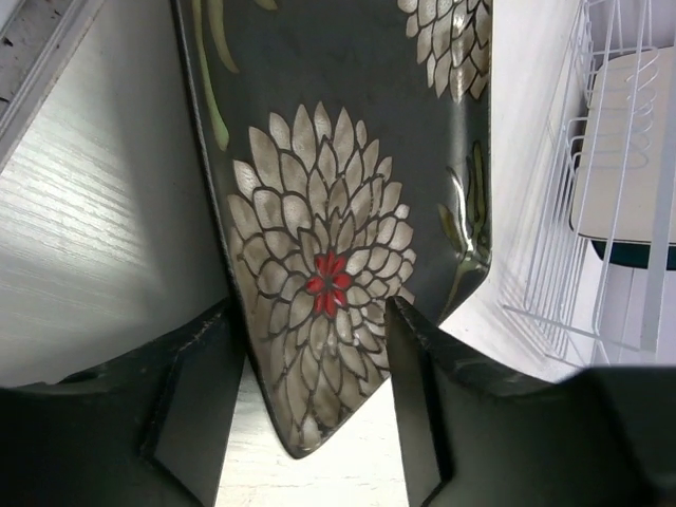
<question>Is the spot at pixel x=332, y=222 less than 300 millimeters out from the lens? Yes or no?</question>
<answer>yes</answer>
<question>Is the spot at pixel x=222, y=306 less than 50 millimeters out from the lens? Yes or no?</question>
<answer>no</answer>
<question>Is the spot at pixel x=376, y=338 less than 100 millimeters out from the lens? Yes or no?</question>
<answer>no</answer>
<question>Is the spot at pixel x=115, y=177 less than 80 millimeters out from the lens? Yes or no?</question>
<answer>no</answer>
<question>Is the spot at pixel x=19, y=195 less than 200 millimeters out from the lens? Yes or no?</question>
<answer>yes</answer>
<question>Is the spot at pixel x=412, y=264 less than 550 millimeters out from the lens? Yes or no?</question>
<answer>yes</answer>
